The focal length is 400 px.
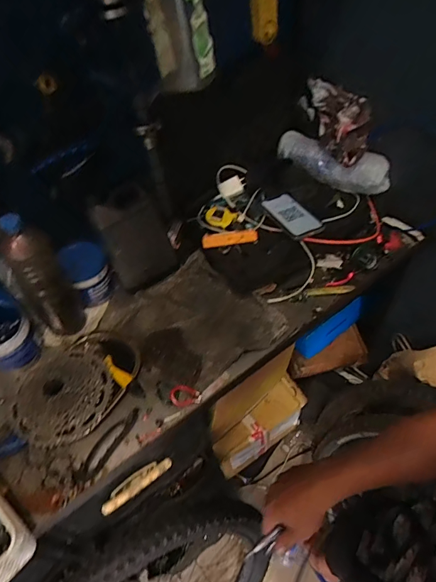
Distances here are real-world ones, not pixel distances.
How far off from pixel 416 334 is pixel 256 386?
1.510ft

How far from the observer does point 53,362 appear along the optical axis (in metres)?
0.708

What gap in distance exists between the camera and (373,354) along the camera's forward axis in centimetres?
118.8

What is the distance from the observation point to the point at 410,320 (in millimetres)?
1029

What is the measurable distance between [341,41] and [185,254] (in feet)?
1.674

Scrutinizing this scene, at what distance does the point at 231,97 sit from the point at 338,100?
0.858 feet

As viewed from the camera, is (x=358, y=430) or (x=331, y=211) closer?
(x=331, y=211)

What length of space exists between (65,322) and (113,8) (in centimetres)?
50.9

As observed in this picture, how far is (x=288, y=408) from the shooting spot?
108.0 cm

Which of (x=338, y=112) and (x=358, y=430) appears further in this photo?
(x=358, y=430)

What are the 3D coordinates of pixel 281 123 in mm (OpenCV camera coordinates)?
(151, -391, 978)

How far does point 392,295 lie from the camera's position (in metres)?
1.002

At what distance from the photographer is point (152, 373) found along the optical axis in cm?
72.0

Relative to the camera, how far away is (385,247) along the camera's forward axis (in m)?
0.858

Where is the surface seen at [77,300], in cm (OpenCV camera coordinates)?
(-27.0, 2.0, 77.3)

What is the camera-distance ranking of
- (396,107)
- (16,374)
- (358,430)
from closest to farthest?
(16,374), (396,107), (358,430)

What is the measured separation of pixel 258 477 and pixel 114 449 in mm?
888

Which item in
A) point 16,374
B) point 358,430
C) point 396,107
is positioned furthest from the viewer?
point 358,430

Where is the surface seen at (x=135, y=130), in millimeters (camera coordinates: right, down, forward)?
(-143, -275, 721)

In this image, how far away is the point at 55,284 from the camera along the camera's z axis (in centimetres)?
71.1

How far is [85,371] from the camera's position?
2.260 ft

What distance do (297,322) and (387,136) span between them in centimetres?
41.0
